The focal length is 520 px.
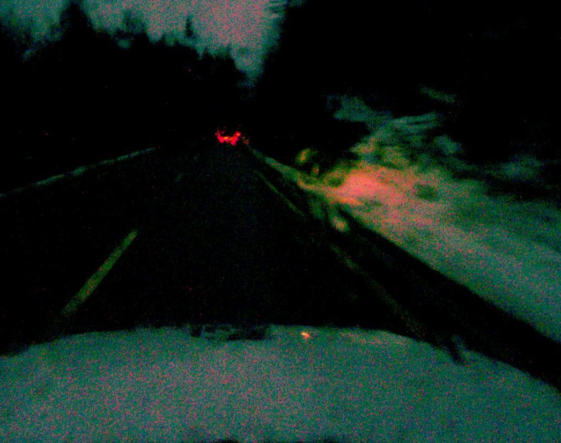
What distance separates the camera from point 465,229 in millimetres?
8000

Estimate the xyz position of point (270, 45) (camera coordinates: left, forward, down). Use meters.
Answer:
(1.04, 54.50, -18.80)

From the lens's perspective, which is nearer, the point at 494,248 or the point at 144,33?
the point at 494,248

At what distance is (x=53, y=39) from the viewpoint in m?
44.0

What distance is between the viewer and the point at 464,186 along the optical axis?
9784 millimetres

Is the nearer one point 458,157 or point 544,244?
point 544,244

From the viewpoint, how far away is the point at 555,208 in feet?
23.7

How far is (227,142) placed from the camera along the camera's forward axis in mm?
67026

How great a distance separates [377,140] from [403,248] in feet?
25.4

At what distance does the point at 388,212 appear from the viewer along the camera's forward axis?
9216mm

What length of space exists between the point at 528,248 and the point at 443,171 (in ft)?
15.6

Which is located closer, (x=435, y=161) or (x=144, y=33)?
(x=435, y=161)

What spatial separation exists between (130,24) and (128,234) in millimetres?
56452

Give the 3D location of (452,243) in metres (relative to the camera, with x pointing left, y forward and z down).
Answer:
(-2.28, 7.46, 0.24)

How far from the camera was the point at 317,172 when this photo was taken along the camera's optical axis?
1465 centimetres

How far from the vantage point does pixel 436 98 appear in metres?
17.0

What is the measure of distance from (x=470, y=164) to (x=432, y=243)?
3968 millimetres

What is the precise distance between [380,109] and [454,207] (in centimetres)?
1282

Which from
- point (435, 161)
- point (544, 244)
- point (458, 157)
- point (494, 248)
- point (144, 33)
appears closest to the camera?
point (544, 244)

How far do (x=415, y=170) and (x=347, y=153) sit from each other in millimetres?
2155

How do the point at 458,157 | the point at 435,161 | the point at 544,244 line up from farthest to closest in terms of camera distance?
the point at 435,161, the point at 458,157, the point at 544,244

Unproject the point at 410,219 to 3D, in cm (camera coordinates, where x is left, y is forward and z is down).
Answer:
(-211, 906, -9)

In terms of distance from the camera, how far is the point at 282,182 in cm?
1672
